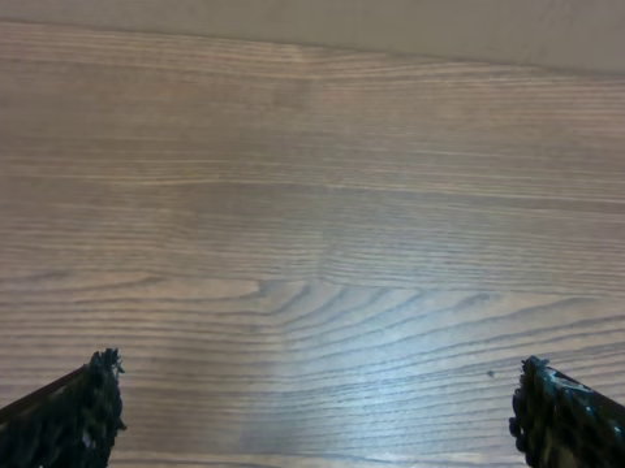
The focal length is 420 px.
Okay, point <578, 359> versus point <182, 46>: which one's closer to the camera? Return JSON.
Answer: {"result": "point <578, 359>"}
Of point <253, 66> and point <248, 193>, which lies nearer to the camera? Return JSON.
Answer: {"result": "point <248, 193>"}
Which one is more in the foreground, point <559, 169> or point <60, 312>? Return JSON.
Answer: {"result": "point <60, 312>"}
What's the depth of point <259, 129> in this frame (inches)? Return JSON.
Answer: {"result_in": 15.5}
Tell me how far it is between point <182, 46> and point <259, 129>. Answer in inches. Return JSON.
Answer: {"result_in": 5.0}
